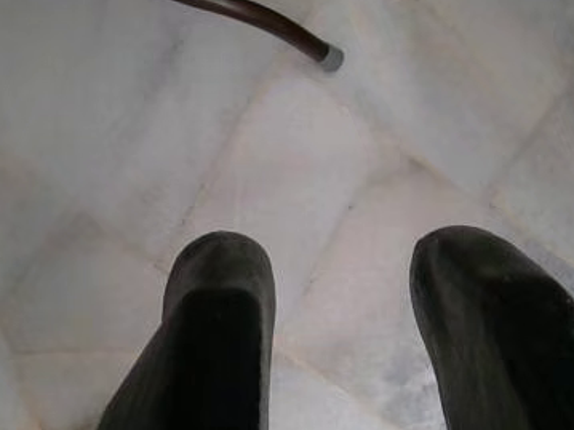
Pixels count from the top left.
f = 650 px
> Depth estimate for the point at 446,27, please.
~0.726 meters.
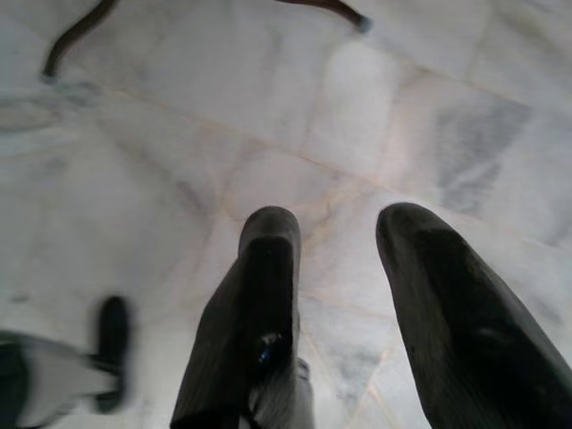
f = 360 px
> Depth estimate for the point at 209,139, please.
~0.675 meters.
